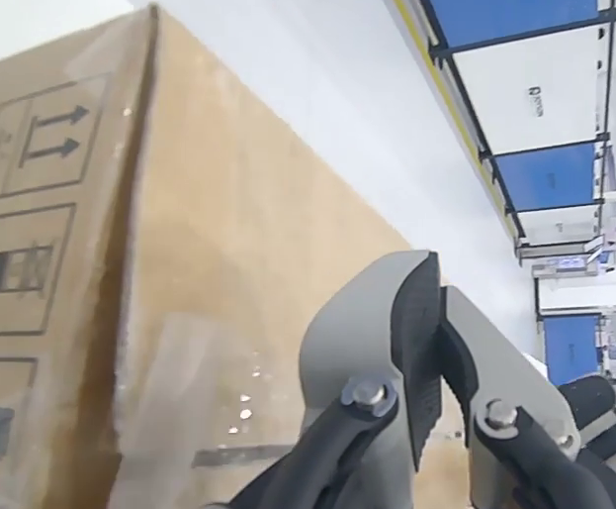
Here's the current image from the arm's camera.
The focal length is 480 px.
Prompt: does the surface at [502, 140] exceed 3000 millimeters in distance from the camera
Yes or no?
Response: Yes.

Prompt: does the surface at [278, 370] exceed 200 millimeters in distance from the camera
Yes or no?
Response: No.

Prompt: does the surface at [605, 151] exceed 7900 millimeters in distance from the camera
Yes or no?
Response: No.

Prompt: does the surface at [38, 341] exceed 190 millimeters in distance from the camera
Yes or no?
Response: No.

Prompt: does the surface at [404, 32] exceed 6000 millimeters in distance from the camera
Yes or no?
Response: No.

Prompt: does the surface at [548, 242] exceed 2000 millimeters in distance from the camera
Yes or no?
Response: Yes.

